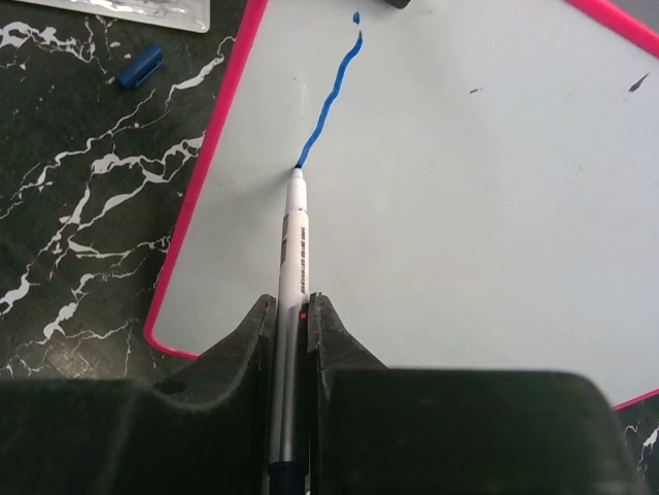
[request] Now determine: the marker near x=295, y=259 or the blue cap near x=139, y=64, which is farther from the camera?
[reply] blue cap
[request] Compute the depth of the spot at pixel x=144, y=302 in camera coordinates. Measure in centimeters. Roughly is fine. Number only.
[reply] 33
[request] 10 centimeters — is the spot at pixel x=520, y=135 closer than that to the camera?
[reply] No
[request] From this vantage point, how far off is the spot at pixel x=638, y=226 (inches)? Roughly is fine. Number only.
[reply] 9
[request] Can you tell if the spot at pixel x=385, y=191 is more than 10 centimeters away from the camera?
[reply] Yes
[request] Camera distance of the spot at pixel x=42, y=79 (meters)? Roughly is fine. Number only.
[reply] 0.31
